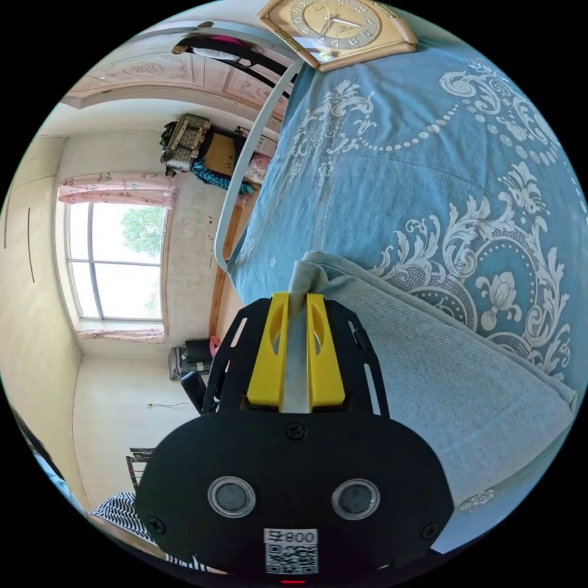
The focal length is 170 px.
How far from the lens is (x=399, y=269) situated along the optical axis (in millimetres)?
286

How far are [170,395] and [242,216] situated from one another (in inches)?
200.04

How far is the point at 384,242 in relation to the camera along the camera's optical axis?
30.7 centimetres

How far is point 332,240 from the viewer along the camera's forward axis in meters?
0.414

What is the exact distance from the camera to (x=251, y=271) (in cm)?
76.5

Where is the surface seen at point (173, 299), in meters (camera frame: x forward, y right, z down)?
(3.825, -3.241, -0.009)

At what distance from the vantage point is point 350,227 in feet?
1.218

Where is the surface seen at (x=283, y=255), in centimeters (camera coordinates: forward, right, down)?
(57.9, -4.9, -15.3)

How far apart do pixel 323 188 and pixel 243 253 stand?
0.549 meters

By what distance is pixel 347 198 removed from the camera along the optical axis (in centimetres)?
37.4

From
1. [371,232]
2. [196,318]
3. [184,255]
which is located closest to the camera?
[371,232]

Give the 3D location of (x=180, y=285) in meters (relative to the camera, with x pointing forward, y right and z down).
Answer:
(3.775, -2.953, -0.349)

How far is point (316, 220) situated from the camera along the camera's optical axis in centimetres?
45.9

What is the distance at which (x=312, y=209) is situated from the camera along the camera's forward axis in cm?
47.1

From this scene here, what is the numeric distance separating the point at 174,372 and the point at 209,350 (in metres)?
1.287

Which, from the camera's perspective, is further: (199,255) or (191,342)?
(191,342)

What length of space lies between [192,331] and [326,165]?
5.502m

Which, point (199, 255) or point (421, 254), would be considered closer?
point (421, 254)

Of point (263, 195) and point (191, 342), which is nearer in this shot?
point (263, 195)

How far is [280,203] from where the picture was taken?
61.2cm

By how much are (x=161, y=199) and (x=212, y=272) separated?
2.170 meters

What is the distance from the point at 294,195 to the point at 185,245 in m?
3.868

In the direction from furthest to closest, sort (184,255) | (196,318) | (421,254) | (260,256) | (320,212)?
(196,318)
(184,255)
(260,256)
(320,212)
(421,254)
